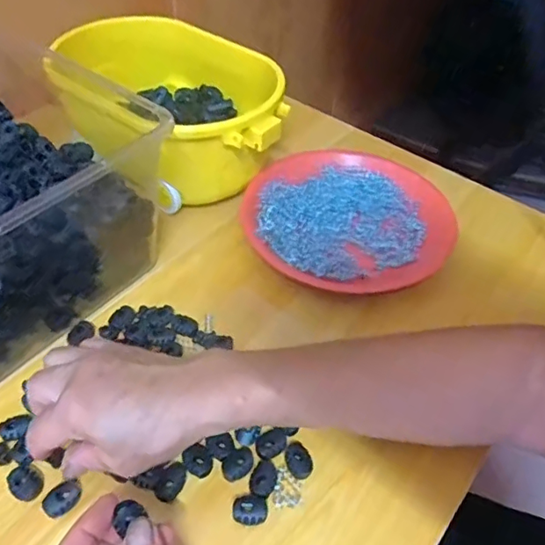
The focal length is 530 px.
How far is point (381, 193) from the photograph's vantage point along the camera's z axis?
1.757ft

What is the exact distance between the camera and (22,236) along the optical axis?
1.204 ft

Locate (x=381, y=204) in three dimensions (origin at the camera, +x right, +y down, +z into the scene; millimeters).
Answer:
(108, -68, 530)

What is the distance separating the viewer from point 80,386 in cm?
29.8

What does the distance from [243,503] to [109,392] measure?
11.3 centimetres

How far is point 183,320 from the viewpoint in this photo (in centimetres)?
43.0

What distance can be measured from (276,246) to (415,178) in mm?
172

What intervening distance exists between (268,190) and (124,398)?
0.29 metres

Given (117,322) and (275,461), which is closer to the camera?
(275,461)

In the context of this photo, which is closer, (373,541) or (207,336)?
(373,541)

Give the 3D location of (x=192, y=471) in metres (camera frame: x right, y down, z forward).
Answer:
(-0.053, 0.130, 0.349)

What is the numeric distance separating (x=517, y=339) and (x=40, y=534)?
308mm

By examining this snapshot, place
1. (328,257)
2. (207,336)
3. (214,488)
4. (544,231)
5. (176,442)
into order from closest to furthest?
(176,442) → (214,488) → (207,336) → (328,257) → (544,231)

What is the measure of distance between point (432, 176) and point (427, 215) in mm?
107

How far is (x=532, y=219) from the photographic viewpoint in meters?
0.54

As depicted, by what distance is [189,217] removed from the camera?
522 mm

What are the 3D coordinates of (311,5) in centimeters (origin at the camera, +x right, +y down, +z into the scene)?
(7.8, -52.9, 105.9)

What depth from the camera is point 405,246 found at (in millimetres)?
495

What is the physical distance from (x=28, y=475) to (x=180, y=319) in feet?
0.50

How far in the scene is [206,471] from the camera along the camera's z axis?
350mm

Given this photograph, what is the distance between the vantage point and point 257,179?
0.54 metres

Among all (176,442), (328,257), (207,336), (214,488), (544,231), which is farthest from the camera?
(544,231)

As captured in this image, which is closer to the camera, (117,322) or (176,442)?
(176,442)
